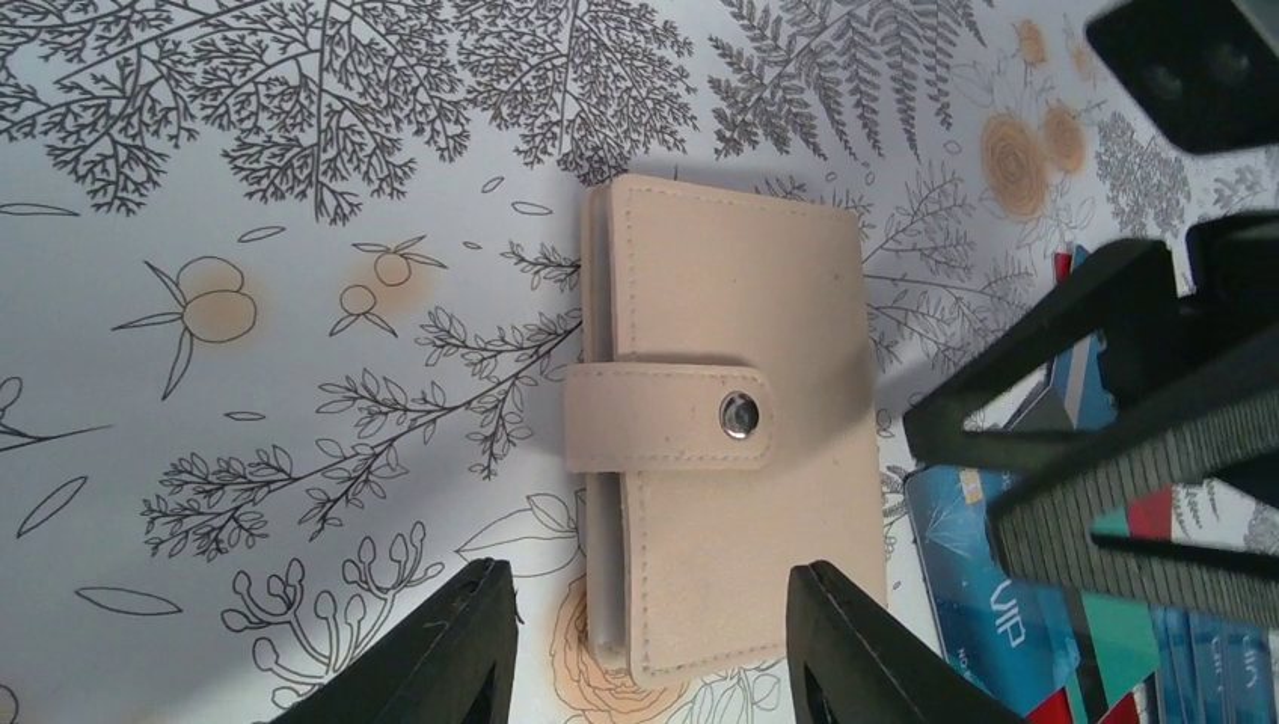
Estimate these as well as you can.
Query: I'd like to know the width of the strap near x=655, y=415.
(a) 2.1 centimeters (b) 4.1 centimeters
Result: a
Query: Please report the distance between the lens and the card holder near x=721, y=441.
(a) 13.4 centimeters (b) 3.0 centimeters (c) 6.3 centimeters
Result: a
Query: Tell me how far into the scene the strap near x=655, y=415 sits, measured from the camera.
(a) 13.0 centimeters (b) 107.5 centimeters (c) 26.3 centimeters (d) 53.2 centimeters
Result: a
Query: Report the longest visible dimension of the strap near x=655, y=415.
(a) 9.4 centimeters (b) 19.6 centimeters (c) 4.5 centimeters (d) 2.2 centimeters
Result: c
